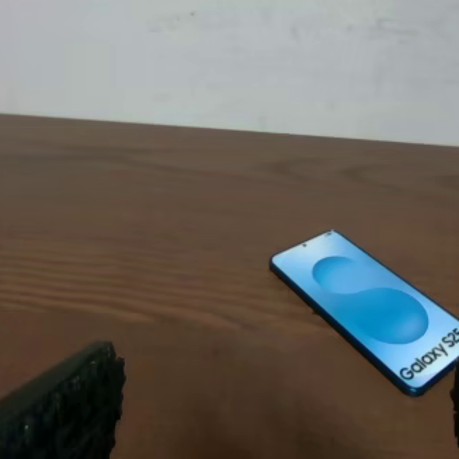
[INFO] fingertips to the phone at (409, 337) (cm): 23.7
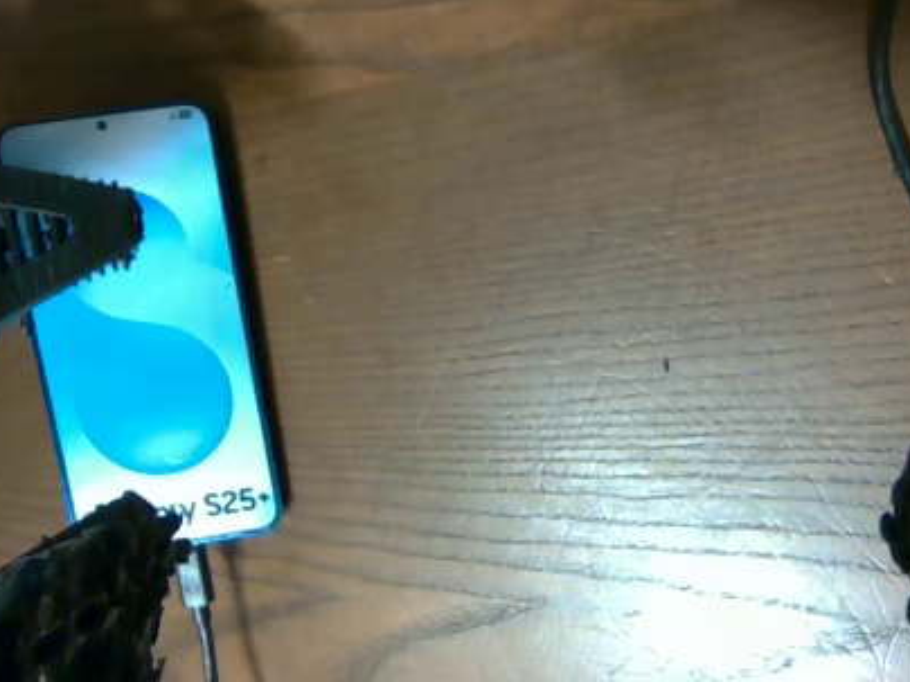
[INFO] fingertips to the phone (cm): 20.8
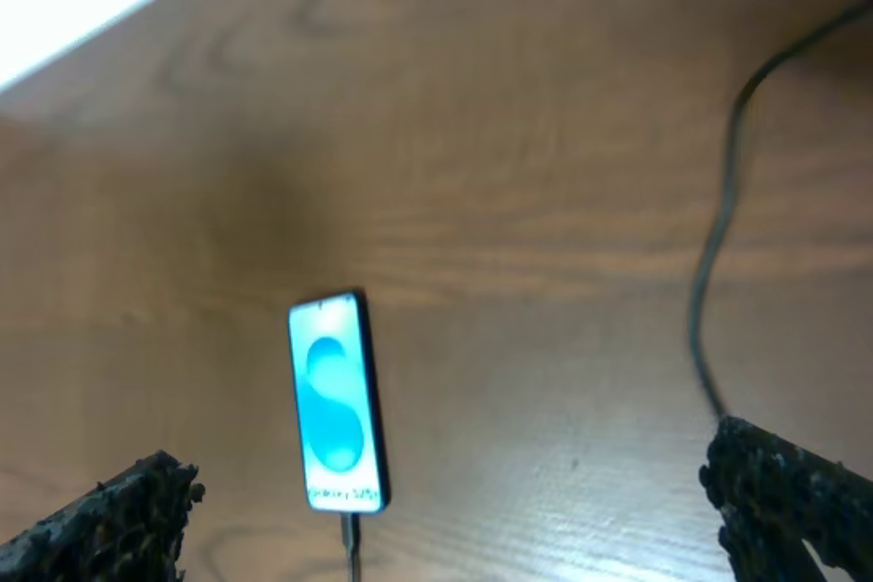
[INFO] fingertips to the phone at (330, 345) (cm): 31.3
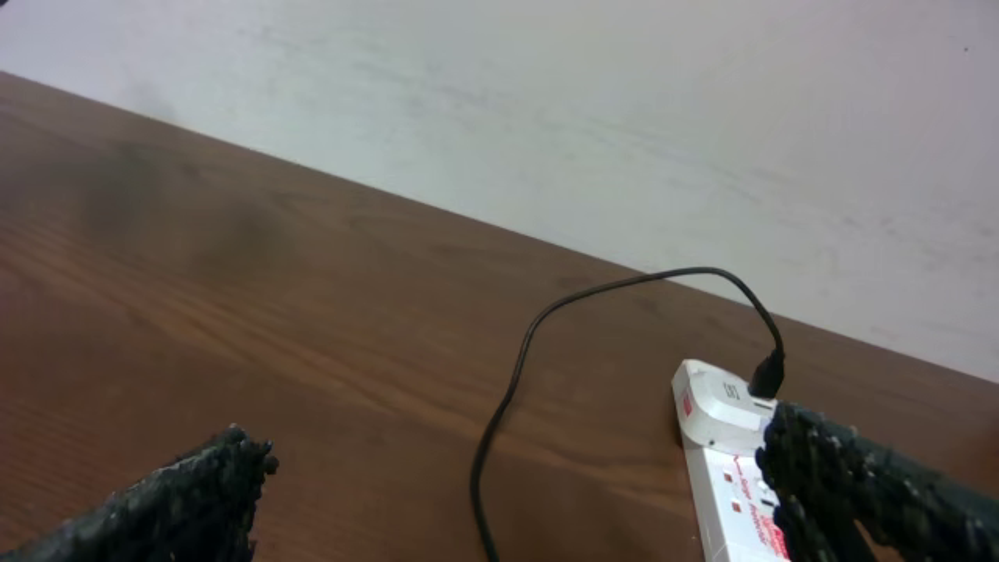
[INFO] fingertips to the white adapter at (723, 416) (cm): 27.0
